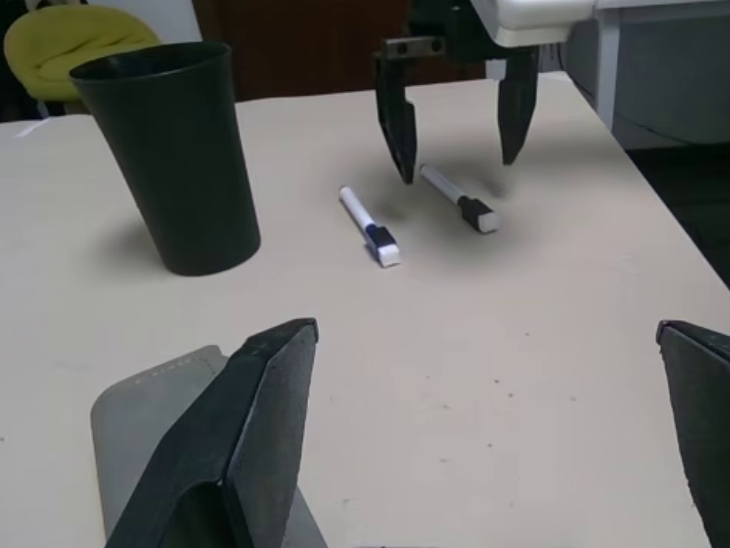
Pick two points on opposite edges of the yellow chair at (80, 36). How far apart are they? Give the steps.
Physical span ~ 29.2 cm
Edge pixels: (21, 83), (117, 9)
Span in pixels = sqrt((117 - 21)**2 + (83 - 9)**2) = 121 px
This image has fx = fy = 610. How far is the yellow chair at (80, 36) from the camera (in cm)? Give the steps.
Depth = focal length * physical span / span in pixels = 610 * 29.2 / 121 = 147.2 cm
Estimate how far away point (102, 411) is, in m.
0.24
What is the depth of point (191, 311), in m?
0.33
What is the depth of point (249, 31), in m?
1.61
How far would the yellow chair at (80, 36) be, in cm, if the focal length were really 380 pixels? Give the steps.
Depth = focal length * physical span / span in pixels = 380 * 29.2 / 121 = 91.7 cm
